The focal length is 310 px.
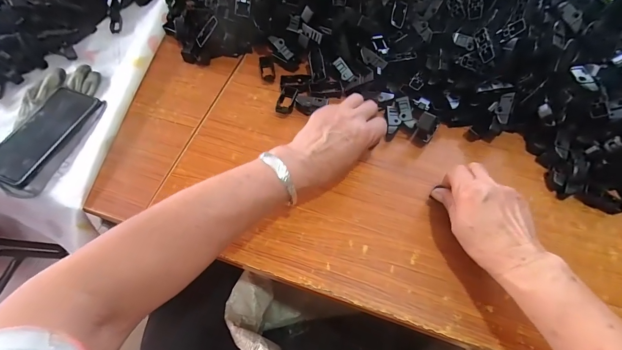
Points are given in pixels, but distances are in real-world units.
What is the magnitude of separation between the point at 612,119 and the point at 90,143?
686 mm

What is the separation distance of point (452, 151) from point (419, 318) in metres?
0.232

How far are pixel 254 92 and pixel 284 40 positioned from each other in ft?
0.315

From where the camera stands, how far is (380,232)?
381mm

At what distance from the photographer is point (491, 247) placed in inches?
11.77

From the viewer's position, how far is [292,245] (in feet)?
1.229

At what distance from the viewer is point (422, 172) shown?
42.4cm

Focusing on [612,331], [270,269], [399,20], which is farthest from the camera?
[399,20]

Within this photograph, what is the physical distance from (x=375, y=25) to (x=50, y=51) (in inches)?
21.73

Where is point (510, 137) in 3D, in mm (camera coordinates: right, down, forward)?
(289, -55, 447)

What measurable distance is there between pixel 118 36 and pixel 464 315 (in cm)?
68.6

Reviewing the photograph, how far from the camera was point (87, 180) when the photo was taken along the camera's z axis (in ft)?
1.370

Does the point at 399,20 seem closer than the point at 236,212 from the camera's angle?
No

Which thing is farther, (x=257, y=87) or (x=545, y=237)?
(x=257, y=87)

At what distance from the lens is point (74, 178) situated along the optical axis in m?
0.418

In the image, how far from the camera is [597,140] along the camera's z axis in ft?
1.290

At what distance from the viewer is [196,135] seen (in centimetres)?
45.2

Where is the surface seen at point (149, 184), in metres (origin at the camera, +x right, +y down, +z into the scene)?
(-0.215, 0.013, 0.410)

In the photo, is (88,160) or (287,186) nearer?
(287,186)

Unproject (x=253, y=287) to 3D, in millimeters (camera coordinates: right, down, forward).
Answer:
(-89, 174, 480)

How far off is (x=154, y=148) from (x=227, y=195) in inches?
8.61

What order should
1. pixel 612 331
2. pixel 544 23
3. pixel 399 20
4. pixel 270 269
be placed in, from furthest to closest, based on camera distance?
1. pixel 399 20
2. pixel 544 23
3. pixel 270 269
4. pixel 612 331

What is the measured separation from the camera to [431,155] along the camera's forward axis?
43.5cm
